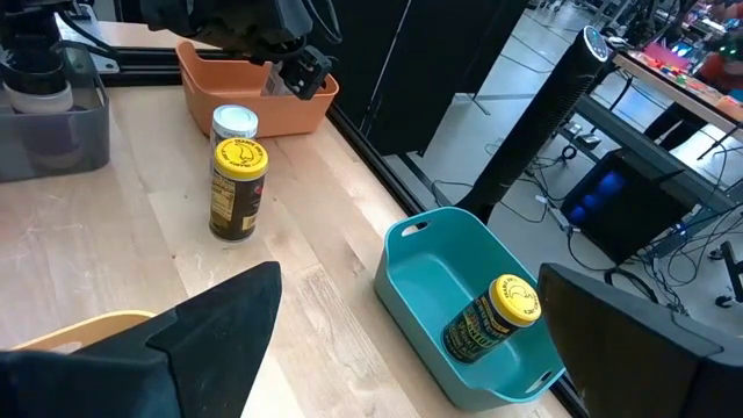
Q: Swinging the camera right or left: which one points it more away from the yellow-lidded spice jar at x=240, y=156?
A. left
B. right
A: B. right
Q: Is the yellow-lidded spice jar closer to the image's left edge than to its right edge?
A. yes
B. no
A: A. yes
